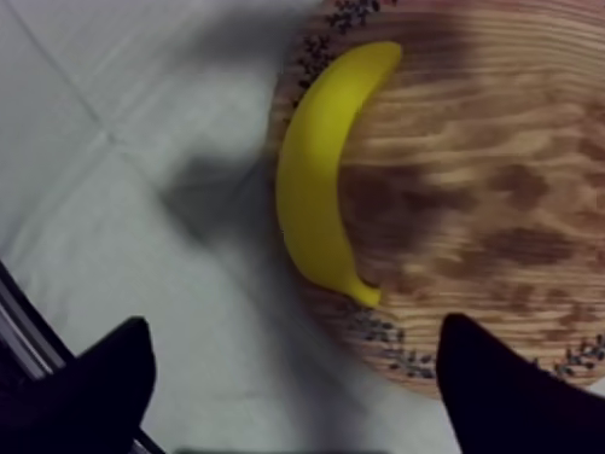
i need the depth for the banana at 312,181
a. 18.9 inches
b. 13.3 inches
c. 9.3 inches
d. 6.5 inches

c

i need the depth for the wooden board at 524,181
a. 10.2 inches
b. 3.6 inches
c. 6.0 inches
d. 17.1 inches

a

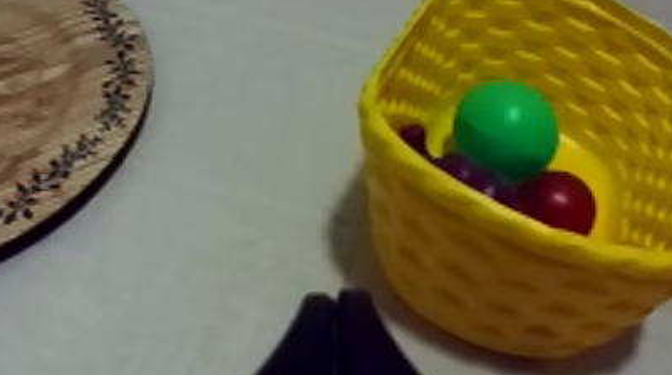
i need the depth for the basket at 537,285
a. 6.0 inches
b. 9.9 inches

b

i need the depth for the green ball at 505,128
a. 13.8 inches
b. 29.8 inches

a

